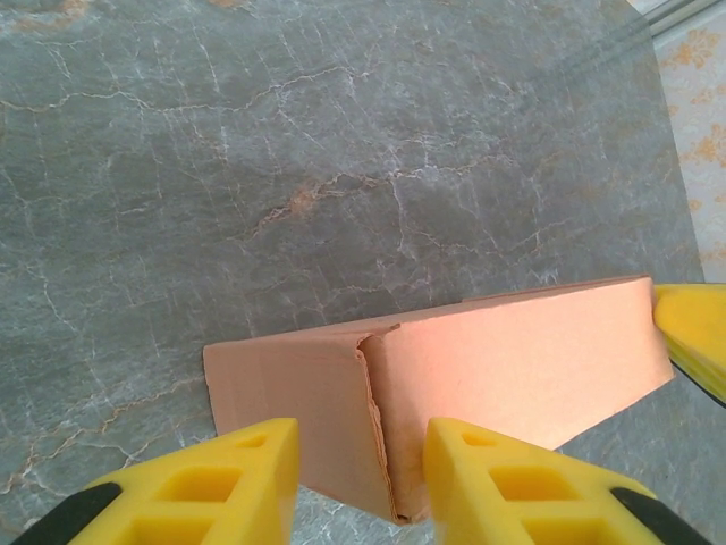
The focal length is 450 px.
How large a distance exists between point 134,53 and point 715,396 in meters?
0.283

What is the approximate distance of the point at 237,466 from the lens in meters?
0.070

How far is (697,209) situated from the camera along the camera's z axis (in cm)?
59.6

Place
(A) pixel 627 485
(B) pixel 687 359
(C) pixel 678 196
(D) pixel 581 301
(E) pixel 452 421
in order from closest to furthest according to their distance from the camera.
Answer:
(A) pixel 627 485 → (E) pixel 452 421 → (D) pixel 581 301 → (B) pixel 687 359 → (C) pixel 678 196

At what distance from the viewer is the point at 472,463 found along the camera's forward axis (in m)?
0.070

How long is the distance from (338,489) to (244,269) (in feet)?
0.347

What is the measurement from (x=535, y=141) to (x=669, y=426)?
286 mm

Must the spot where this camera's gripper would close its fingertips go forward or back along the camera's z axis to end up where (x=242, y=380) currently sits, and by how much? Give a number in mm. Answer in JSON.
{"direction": "forward", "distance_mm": 47}

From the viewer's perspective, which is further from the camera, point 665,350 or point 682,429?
point 682,429

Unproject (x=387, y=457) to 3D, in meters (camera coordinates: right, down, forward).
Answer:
(0.006, 0.038, 0.092)

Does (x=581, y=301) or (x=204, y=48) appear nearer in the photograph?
(x=581, y=301)

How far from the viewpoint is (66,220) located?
5.95 inches

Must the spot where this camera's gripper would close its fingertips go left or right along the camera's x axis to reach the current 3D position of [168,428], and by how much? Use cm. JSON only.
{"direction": "left", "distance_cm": 6.9}

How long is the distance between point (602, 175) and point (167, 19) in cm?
39.0

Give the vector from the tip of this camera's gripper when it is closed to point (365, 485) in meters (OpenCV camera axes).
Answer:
(0.001, 0.011, 0.003)

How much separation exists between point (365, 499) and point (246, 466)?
39mm

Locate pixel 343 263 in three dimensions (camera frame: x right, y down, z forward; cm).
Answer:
(-0.7, -0.5, 21.8)

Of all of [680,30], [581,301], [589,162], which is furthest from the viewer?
[680,30]

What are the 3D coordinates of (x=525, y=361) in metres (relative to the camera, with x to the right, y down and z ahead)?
(0.046, 0.024, 0.121)

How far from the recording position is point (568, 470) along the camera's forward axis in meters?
0.068

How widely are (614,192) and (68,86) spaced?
0.441 meters

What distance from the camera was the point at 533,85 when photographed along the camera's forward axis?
1.214 feet

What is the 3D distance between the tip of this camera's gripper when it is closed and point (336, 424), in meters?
0.010

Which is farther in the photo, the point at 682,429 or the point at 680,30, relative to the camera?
the point at 680,30

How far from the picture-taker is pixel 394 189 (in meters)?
0.248

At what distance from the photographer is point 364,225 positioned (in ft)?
0.757

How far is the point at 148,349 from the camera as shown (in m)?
0.159
